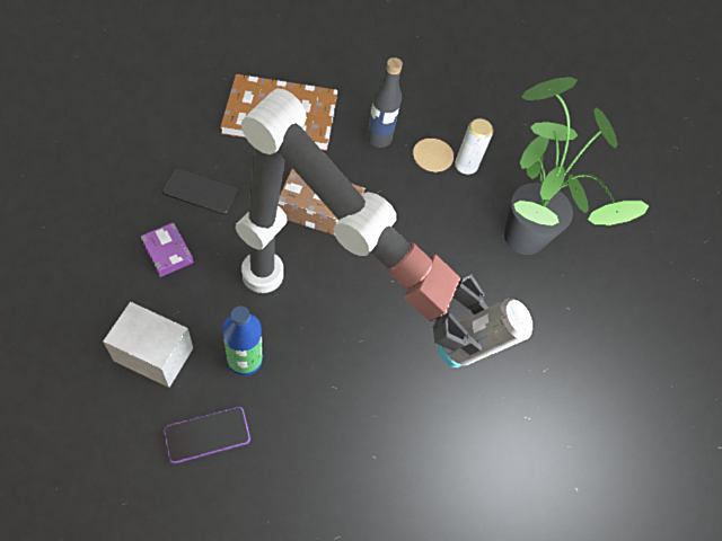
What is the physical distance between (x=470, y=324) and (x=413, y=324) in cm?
34.7

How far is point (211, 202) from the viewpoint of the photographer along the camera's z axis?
56.81 inches

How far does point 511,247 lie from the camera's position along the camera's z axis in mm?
1476

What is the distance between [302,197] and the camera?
4.625 ft

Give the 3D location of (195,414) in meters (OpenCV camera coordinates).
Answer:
(-0.301, 0.262, 1.225)

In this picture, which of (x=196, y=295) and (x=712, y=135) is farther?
(x=712, y=135)

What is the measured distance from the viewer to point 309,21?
1758mm

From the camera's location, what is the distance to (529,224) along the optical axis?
4.515 feet

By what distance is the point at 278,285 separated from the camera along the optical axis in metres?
1.36

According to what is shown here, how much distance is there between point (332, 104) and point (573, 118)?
0.59m

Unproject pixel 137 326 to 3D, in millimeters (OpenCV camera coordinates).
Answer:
(-400, 100, 1194)

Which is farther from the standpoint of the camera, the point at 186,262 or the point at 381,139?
the point at 381,139

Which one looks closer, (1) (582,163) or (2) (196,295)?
(2) (196,295)

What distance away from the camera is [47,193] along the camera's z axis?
1417 millimetres

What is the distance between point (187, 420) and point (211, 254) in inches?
13.98

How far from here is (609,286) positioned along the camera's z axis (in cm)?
146.1

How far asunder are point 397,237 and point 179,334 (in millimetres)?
462
